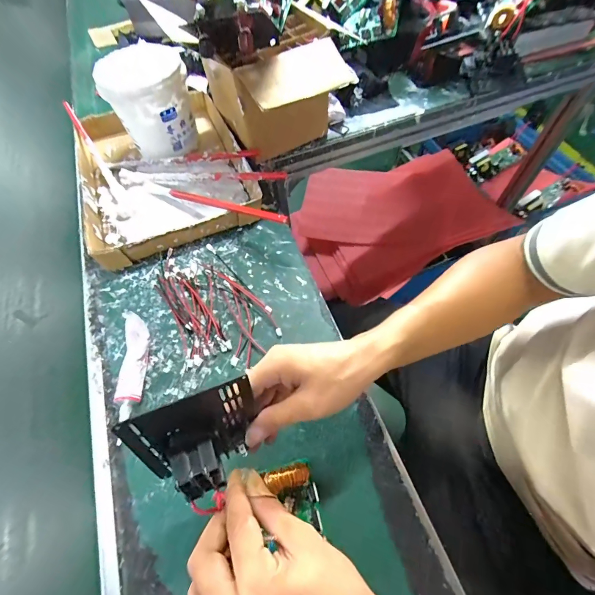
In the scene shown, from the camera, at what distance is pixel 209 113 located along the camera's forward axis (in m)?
0.607

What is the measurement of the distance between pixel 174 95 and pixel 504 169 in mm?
1212

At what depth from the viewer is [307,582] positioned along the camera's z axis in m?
0.194

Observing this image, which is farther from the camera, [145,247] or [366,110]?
[366,110]

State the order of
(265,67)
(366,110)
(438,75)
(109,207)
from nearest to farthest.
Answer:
1. (265,67)
2. (109,207)
3. (366,110)
4. (438,75)

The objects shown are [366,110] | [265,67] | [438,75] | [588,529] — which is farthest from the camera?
[438,75]

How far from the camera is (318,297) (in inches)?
15.87

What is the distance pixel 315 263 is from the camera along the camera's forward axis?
101.7 cm

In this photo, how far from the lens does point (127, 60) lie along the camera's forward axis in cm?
46.8

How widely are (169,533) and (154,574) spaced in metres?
0.031

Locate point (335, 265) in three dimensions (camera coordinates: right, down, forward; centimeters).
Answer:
(11.8, -9.9, 100.2)

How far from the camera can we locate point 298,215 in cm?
107.0

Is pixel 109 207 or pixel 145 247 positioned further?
pixel 109 207

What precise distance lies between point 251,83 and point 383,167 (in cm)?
119.1

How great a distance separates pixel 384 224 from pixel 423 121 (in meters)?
0.426

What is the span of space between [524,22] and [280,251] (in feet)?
1.792

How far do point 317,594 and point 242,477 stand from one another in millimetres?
87

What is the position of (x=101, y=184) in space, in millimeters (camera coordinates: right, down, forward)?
(-317, -183, 524)

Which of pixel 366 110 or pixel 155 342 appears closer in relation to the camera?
pixel 155 342

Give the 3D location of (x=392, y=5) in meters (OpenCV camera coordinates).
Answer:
(0.163, -0.499, 0.554)

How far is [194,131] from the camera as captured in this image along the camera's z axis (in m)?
0.548

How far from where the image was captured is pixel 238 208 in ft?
1.381

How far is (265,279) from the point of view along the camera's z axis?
0.419 metres
